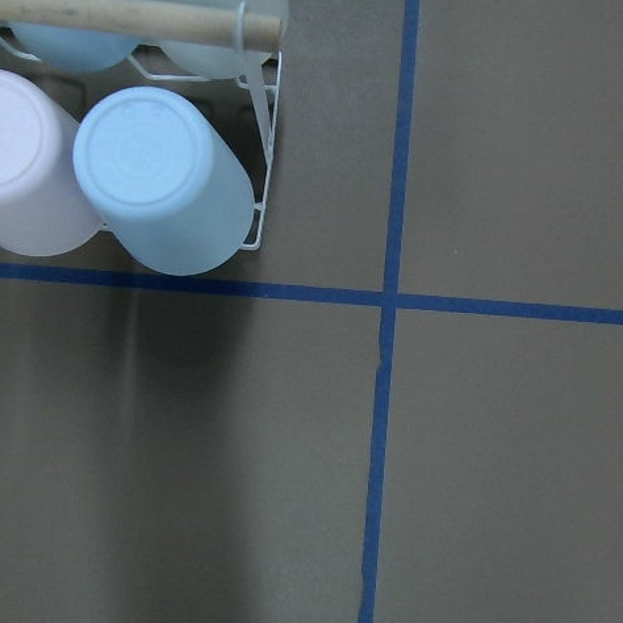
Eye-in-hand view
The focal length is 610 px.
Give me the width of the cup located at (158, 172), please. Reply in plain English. To grasp the cup located at (158, 172), the gripper must open about 58 mm.
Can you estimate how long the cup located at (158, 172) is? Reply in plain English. Based on the photo, the length of the cup located at (158, 172) is estimated at 93 mm.
